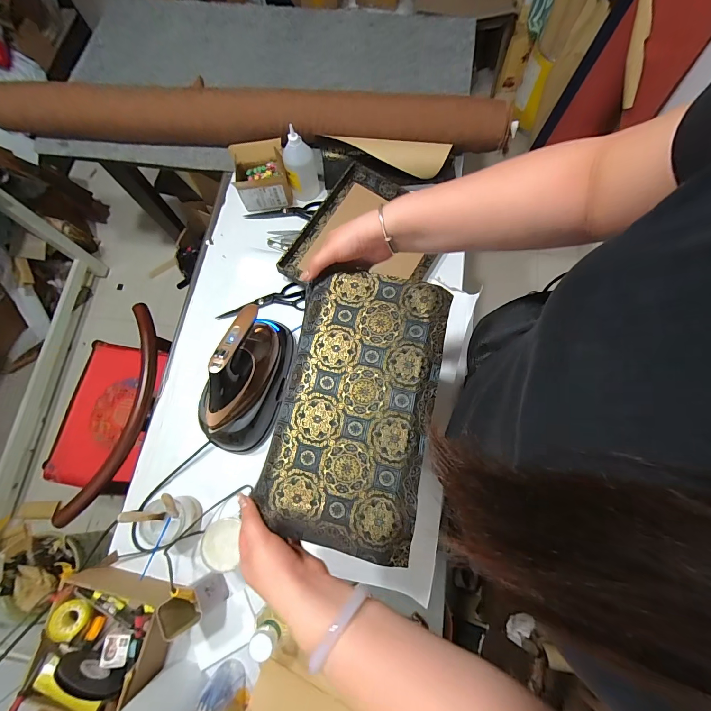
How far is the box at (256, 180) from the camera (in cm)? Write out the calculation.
Endpoints: (256, 141), (268, 211)
Actual size ≈ 18.7 cm
Size in pixels = √((268 − 256)² + (211 − 141)²) = 71 px
Focal length ≈ 350 px
Distance = focal length × actual size / size in pixels = 350 × 18.7 / 71 = 92.2 cm
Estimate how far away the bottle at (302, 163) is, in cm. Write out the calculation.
Endpoints: (289, 123), (310, 201)
Actual size ≈ 20.8 cm
Size in pixels = √((310 − 289)² + (201 − 123)²) = 81 px
Distance = focal length × actual size / size in pixels = 350 × 20.8 / 81 = 89.9 cm
